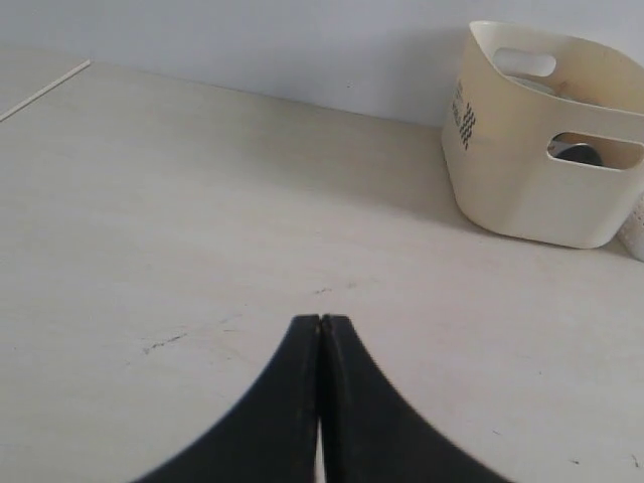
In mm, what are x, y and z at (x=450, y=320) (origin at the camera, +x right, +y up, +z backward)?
(98, -77, -375)

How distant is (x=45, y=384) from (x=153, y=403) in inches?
2.45

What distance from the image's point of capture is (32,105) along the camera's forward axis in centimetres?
55.3

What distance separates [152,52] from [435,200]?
420 mm

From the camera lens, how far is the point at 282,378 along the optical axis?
0.086 metres

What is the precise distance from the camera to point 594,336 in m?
0.384

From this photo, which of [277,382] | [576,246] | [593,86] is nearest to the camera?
[277,382]

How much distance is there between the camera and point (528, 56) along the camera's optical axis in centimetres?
60.4

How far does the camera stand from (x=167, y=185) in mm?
464

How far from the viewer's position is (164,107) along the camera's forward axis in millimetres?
597

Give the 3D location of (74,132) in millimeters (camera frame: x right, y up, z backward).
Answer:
(-255, 90, -519)

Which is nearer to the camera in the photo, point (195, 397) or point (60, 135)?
point (195, 397)

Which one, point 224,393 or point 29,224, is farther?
point 29,224

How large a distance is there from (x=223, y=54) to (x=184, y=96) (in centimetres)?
7.6

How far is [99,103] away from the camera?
58.0cm

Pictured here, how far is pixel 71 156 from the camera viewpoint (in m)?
0.482

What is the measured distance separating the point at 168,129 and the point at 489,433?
436mm

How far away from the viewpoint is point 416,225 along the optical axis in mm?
471

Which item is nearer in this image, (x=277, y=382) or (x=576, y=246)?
(x=277, y=382)

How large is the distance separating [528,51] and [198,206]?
432 mm

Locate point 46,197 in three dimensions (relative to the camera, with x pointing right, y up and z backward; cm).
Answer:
(-23.2, 1.8, -42.5)

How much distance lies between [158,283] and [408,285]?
0.193 meters

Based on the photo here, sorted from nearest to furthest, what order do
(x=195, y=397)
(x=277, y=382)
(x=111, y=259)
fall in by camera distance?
(x=277, y=382), (x=195, y=397), (x=111, y=259)
